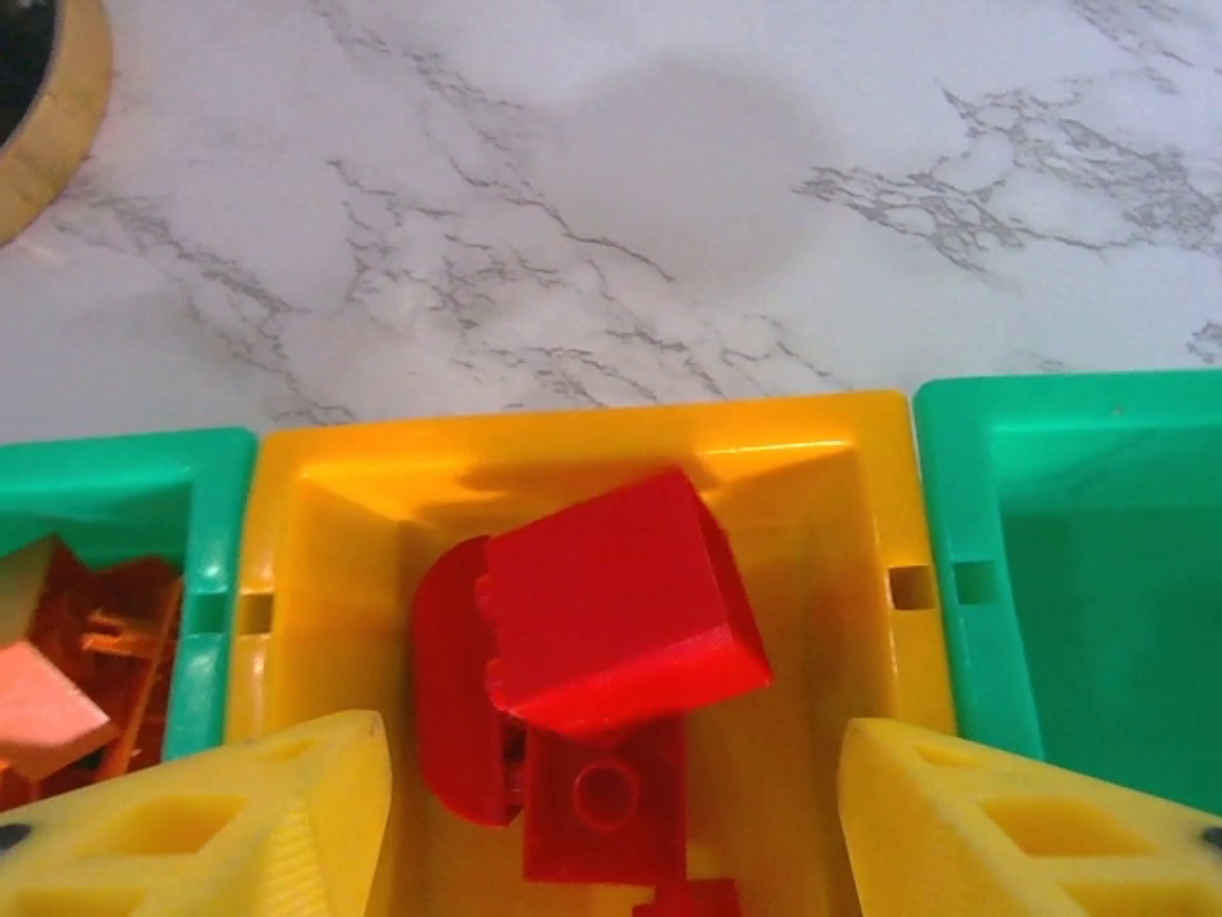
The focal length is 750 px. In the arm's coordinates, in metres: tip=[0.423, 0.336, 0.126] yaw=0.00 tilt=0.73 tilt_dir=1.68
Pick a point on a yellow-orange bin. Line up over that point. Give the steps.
Yellow-orange bin: pixel (860, 440)
Spot straight below the gripper: (644, 734)
Gap right in the image: about 0.039 m
Gap up in the image: about 0.049 m
Image right, in the arm's axes = (cos(yaw), sin(yaw)) = (cos(0.00), sin(0.00)) = (1.000, 0.000)
Image up, in the arm's axes = (-sin(yaw), cos(yaw)) = (0.000, 1.000)
Move = gap right * image right + gap up * image up = 0.039 * (1.000, 0.000) + 0.049 * (0.000, 1.000) = (0.039, 0.049) m
Target = tip + move = (0.423, 0.336) + (0.039, 0.049) = (0.462, 0.385) m
Distance to move = sqrt(0.039^2 + 0.049^2) = 0.063 m
Lined up already (within 0.02 m)? 0.063 >= 0.02, so no
